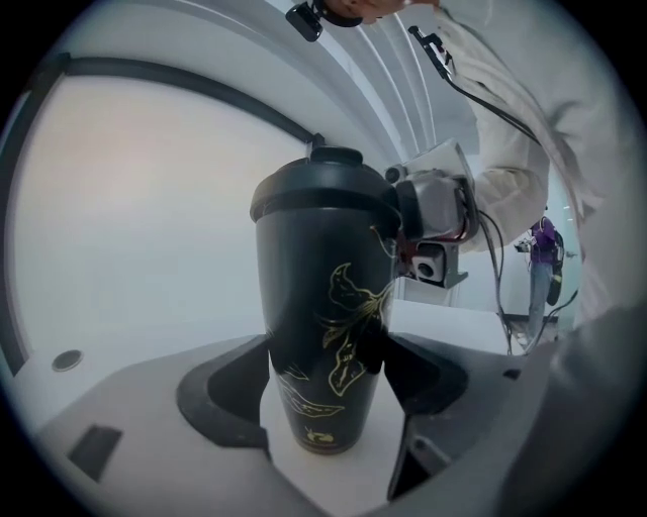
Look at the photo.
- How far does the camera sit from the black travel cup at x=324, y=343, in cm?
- 7.4 cm
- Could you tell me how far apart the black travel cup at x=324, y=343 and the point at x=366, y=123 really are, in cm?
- 161.2 cm
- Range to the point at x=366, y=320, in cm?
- 7.7 cm
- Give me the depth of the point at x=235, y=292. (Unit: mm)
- 662 mm
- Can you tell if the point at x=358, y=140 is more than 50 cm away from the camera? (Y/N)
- Y
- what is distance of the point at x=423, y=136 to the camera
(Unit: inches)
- 43.6 in
